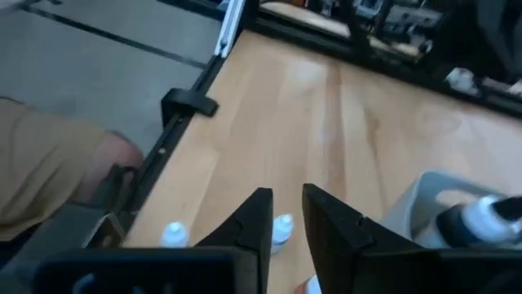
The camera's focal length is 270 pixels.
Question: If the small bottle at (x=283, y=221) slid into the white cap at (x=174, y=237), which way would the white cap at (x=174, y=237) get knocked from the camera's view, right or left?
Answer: left

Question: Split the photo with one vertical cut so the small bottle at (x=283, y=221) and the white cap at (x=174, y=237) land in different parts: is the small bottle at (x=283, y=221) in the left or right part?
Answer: right

